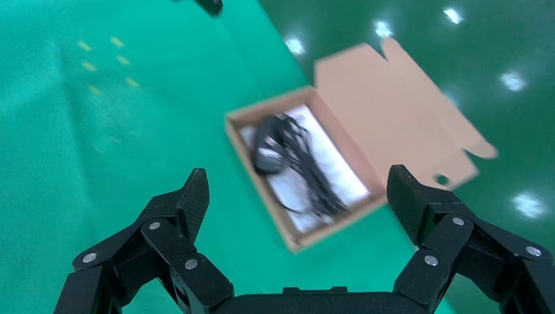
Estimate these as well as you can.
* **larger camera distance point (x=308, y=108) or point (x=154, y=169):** point (x=308, y=108)
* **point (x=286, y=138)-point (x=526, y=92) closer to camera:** point (x=286, y=138)
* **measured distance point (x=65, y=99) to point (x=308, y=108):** 42.9 centimeters
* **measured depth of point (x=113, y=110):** 49.0 centimeters
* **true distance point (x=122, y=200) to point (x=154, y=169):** 6.6 centimeters
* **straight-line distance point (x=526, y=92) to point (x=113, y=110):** 82.2 centimeters
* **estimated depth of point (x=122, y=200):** 42.3 centimeters
